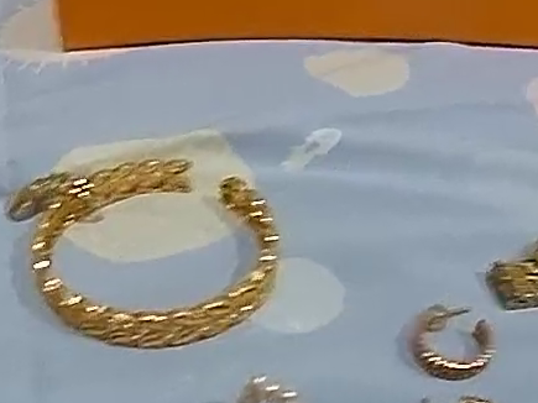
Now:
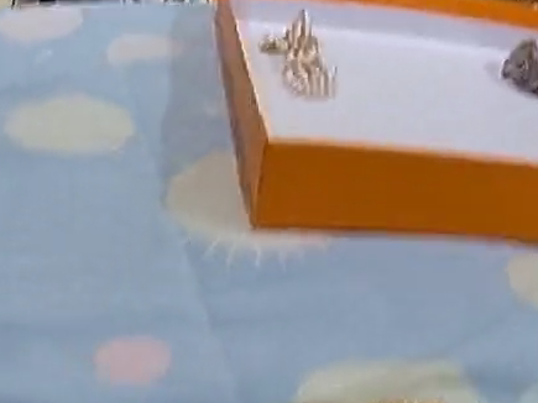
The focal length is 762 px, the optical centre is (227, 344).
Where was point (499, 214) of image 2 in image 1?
[299, 8]
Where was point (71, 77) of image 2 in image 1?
out of view
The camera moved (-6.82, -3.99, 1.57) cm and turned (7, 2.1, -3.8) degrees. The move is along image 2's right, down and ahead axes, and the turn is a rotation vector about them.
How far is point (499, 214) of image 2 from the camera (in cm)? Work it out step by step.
Same point in image 1: (299, 8)
Lens distortion: too large to triangulate
Depth by eye ≈ 24.0 cm
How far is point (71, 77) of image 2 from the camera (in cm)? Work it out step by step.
Same point in image 1: out of view, so can't triangulate
Depth by eye ≈ 31.6 cm
